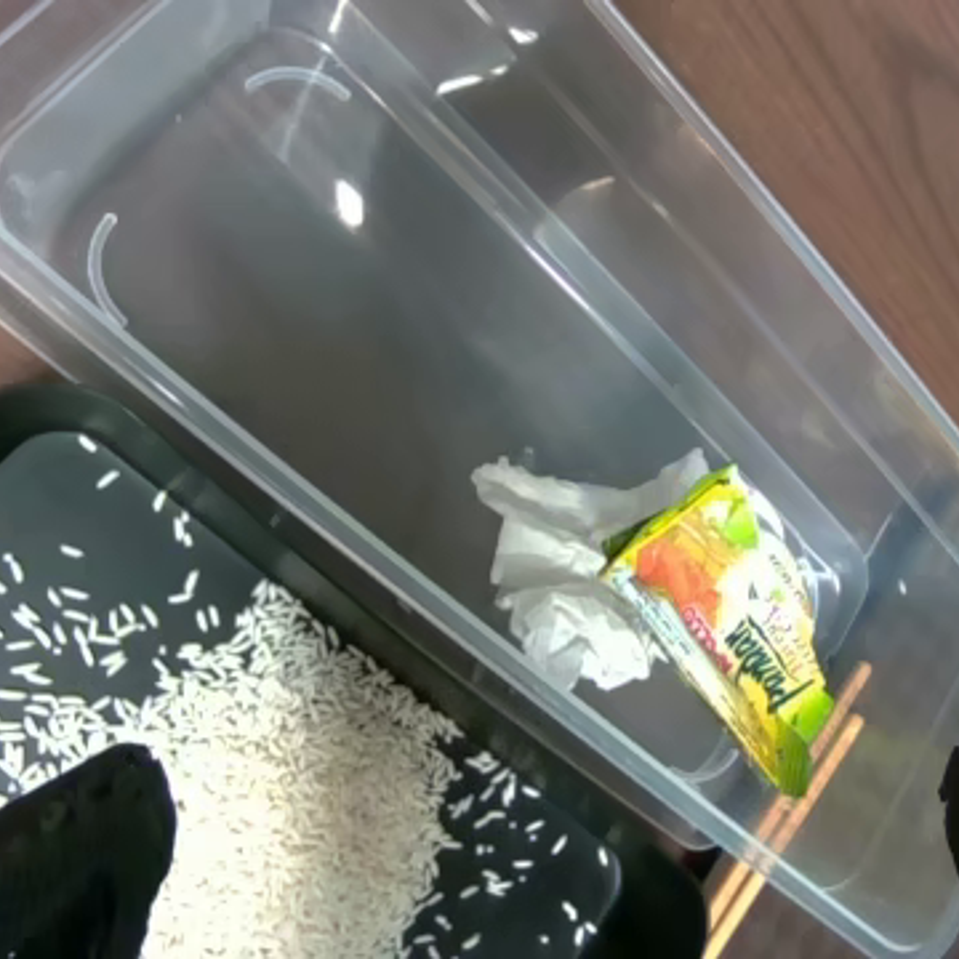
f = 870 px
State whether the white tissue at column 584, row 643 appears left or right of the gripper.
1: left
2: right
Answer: 2
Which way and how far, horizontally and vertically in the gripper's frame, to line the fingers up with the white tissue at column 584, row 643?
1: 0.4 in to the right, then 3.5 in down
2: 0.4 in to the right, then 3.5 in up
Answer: 1
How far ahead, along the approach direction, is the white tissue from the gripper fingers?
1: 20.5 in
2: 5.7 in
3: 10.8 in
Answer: 2
